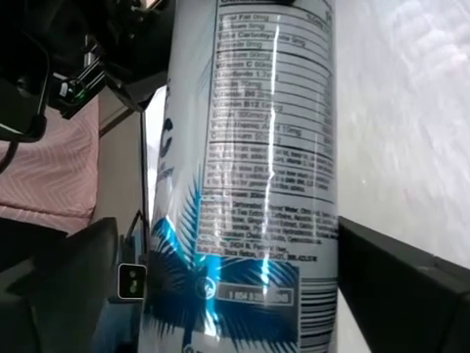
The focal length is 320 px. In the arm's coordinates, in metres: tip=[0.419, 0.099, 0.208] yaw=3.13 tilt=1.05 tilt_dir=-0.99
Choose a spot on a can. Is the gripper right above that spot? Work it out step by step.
Can: at (251, 176)
Spot straight below the gripper: (223, 230)
Offset right in the picture ≈ 0.028 m
Offset up in the picture ≈ 0.003 m
Picture right, in the arm's axes = (cos(yaw), sin(yaw)) = (cos(3.13), sin(3.13)) = (-1.000, 0.012)
Picture up, in the arm's axes = (-sin(yaw), cos(yaw)) = (-0.012, -1.000)
Move = offset right × picture right + offset up × picture up = 0.028 × (-1.000, 0.012) + 0.003 × (-0.012, -1.000) = (-0.028, -0.003) m
New position = tip + move = (0.419, 0.099) + (-0.028, -0.003) = (0.391, 0.096) m
Distance to move = √((-0.028)² + (-0.003)²) = 0.028 m
Lined up (within 0.02 m)? 0.028 ≥ 0.02, so no
